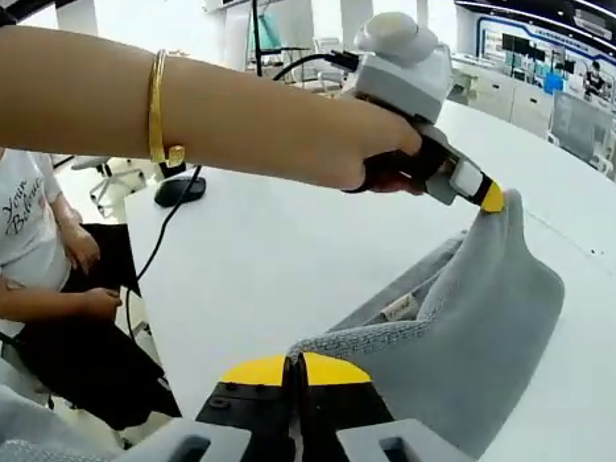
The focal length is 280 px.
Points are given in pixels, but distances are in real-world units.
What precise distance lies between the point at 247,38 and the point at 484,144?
65.9cm

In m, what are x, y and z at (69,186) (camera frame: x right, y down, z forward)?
(-2.714, -0.510, 2.274)

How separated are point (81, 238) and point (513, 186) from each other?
3.251ft

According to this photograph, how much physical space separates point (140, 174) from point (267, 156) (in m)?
2.498

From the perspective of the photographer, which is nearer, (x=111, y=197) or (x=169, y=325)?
(x=169, y=325)

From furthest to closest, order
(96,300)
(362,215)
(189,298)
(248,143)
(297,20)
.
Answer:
(297,20), (96,300), (362,215), (189,298), (248,143)

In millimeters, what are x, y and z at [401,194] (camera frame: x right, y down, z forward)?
(154, -59, 436)

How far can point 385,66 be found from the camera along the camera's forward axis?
0.157 meters

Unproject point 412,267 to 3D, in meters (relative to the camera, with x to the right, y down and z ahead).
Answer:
(0.125, 0.043, 0.315)

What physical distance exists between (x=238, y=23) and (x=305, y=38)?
182.26 inches

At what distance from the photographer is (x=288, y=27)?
12.689 ft

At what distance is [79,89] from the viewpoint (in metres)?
0.090

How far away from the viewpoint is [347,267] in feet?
1.062

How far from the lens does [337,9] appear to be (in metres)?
3.547

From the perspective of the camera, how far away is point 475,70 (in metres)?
2.356

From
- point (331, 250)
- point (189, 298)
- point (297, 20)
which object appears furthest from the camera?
point (297, 20)

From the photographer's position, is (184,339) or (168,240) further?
(168,240)

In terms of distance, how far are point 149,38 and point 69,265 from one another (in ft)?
13.043

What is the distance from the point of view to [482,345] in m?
0.204

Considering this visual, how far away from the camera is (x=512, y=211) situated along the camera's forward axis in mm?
228

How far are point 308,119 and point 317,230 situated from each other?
24.4 cm

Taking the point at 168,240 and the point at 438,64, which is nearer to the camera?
the point at 438,64

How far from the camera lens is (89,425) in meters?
0.668
